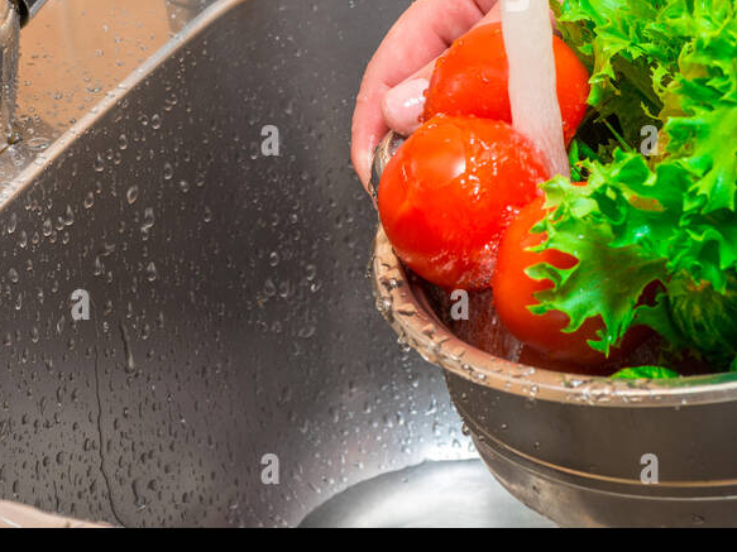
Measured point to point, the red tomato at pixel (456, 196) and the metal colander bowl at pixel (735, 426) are 0.12 m apart.
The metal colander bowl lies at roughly 0.82 m from the camera.
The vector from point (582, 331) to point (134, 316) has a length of 0.30 m.
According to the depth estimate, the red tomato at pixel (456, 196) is 0.88 m from the camera.
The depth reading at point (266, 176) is 1.18 m.
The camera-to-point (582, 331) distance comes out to 0.86 m.
